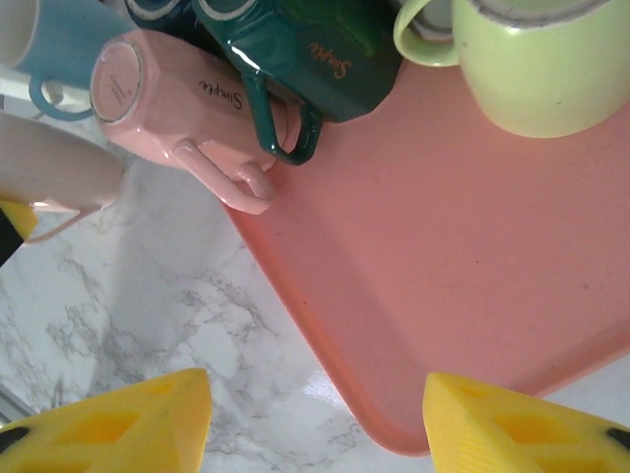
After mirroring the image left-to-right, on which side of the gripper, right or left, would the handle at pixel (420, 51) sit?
left
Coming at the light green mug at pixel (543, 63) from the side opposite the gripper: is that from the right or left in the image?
right
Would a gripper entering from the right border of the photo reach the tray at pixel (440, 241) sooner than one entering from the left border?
yes
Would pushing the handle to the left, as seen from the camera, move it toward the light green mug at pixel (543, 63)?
no
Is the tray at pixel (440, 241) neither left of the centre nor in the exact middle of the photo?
yes
